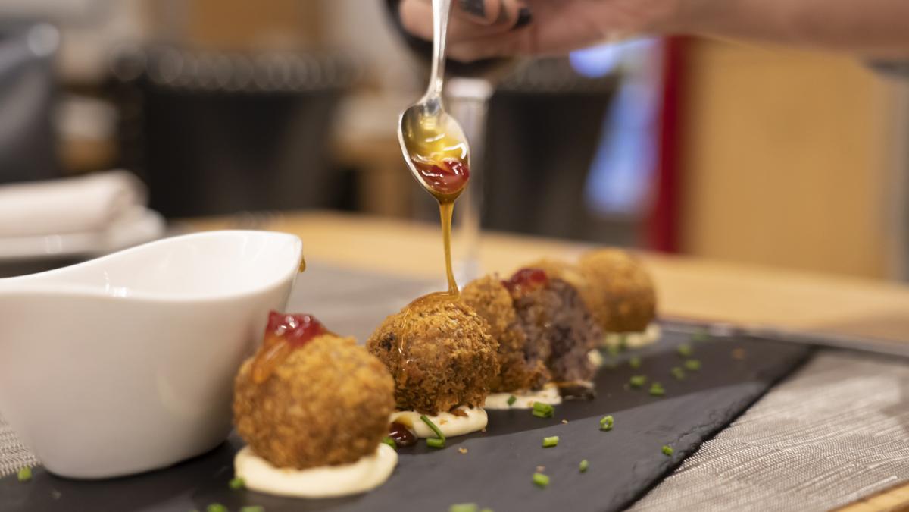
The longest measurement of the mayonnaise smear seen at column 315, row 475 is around 0.041 meters.
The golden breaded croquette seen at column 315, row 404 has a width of 0.043 meters.
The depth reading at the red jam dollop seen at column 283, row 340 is 0.385 meters.
